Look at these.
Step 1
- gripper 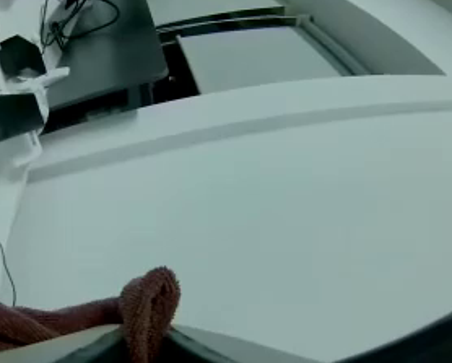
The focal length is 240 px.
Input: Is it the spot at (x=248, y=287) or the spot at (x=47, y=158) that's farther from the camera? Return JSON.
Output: {"value": "spot at (x=47, y=158)"}
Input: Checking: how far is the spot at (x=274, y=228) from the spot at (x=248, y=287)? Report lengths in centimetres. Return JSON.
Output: {"value_cm": 9.2}
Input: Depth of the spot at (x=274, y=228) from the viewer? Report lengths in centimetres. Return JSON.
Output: {"value_cm": 35.5}
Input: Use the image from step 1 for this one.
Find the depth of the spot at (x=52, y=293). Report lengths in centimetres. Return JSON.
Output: {"value_cm": 26.8}
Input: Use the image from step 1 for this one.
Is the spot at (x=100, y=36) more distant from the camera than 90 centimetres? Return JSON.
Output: {"value": false}
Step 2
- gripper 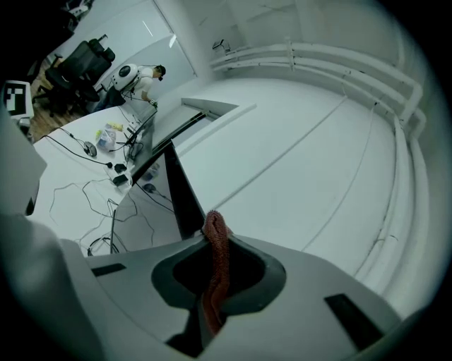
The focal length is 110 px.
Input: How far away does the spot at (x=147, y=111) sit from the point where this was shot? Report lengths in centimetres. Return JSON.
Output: {"value_cm": 178.7}
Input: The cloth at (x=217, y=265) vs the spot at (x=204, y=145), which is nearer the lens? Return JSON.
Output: {"value": "cloth at (x=217, y=265)"}
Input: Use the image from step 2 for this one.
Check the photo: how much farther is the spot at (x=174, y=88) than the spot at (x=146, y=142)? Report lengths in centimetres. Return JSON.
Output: {"value_cm": 95.5}
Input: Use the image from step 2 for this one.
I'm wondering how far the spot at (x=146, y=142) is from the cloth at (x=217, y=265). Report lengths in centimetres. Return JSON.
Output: {"value_cm": 116.1}
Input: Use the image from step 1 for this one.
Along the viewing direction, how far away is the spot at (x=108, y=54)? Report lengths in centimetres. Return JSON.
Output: {"value_cm": 44.7}
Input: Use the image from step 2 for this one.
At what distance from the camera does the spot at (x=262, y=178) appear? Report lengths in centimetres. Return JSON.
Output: {"value_cm": 41.3}
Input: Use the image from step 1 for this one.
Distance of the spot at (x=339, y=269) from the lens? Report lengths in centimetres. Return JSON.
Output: {"value_cm": 32.7}
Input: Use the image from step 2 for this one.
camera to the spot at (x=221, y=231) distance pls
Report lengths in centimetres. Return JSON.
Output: {"value_cm": 9.2}
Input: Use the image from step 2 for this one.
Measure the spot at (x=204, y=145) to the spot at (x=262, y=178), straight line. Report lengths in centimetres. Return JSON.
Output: {"value_cm": 42.6}
